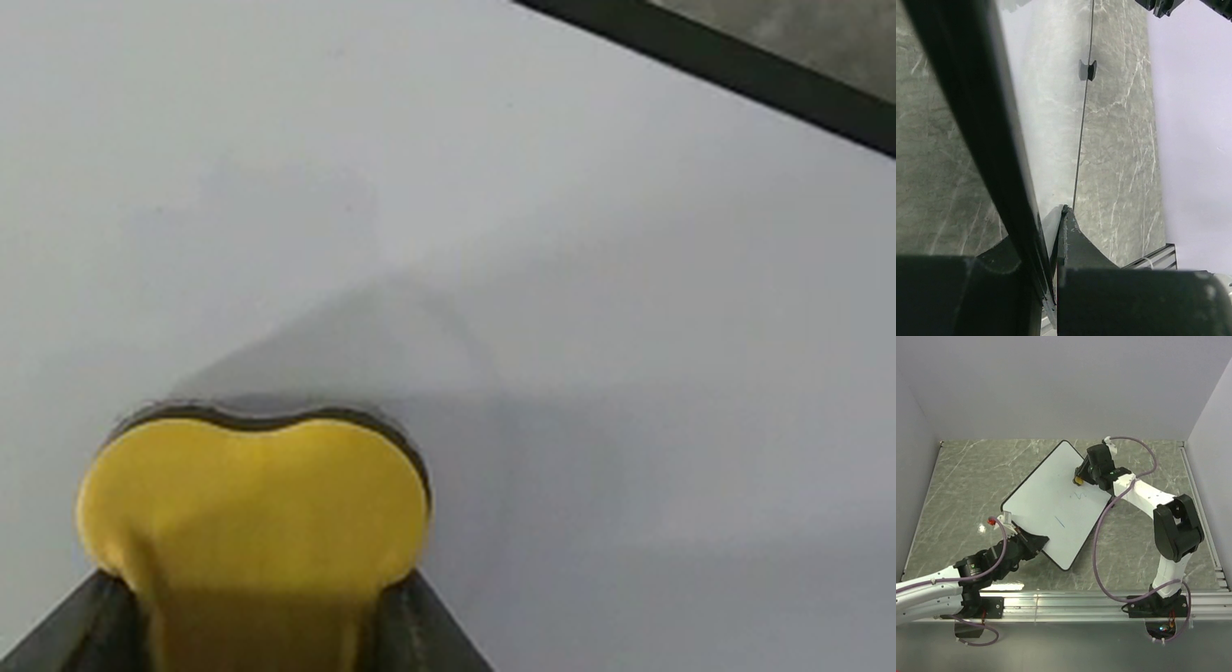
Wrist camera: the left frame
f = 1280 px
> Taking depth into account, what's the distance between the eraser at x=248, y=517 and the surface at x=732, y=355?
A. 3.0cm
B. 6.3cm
B.
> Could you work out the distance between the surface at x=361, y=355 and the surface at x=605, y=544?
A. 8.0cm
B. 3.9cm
B.
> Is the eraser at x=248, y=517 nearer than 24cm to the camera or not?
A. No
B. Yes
B.
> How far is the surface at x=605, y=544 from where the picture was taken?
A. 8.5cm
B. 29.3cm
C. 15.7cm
C.
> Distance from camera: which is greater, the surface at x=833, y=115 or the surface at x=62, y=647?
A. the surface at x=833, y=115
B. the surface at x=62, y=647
A.
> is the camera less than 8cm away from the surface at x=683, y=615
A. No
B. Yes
A.
